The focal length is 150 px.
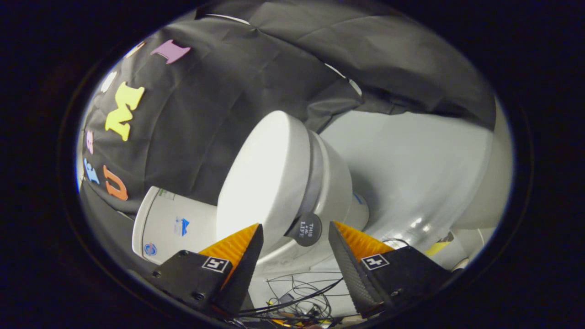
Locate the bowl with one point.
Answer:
(336, 183)

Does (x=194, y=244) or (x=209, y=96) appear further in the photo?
(x=209, y=96)

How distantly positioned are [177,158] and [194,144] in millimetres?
167

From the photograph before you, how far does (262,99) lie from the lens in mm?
828

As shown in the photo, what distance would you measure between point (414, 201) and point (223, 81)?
111.4cm

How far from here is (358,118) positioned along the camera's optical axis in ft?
2.40

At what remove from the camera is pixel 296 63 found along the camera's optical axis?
26.05 inches

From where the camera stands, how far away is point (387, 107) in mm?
594

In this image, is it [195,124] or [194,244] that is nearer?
[194,244]

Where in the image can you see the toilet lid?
(265, 176)

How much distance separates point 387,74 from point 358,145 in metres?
0.41

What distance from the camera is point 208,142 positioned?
0.81 metres

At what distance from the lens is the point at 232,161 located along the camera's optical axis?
97.3cm

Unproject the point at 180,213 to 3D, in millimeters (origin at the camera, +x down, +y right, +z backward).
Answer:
(196, -422, -381)

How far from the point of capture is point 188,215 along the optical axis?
401mm

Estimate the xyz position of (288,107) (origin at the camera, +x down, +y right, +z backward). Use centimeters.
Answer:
(-46.7, -5.5, -93.0)

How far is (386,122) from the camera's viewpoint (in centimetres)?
58.0

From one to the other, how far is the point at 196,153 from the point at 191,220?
582 mm
